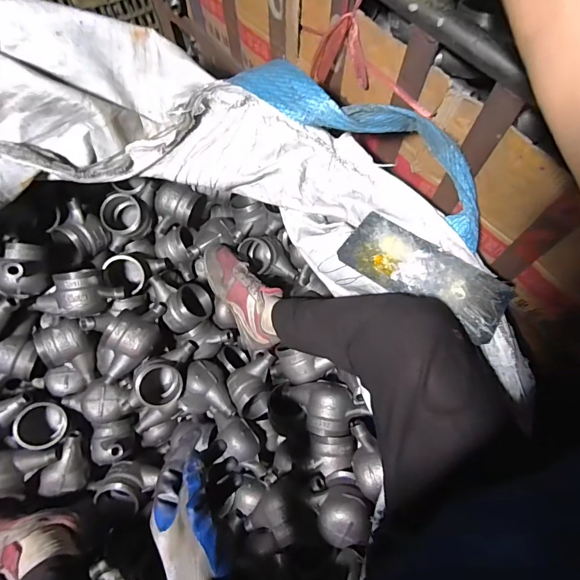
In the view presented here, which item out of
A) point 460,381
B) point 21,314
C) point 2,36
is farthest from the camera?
point 21,314

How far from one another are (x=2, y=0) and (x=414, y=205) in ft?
2.073

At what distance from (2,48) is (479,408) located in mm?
771

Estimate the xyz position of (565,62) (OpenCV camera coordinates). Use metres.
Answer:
(0.179, -0.147, 0.241)

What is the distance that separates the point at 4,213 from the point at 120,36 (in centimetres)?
33.9

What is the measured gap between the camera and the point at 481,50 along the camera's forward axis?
40.6 cm

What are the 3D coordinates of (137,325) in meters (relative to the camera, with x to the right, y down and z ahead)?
(-0.269, 0.063, 0.690)

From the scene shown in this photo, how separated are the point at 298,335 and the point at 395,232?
0.232 meters

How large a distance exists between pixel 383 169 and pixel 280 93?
7.10 inches

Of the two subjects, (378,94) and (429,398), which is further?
(378,94)

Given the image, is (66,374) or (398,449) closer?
(398,449)

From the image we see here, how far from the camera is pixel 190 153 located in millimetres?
616

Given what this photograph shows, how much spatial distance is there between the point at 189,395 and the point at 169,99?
0.518 m

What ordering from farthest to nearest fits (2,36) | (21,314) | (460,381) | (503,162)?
(21,314) → (2,36) → (503,162) → (460,381)

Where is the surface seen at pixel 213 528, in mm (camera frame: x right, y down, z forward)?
(-71, 225, 370)

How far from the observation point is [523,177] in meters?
0.479

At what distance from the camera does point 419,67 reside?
0.488 meters

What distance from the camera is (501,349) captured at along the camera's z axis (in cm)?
53.0

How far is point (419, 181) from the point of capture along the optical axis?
2.067 ft

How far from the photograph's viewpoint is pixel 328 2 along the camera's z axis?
21.12 inches

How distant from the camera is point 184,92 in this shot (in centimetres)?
61.5

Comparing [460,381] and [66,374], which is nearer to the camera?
[460,381]

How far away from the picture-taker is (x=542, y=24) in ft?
0.805
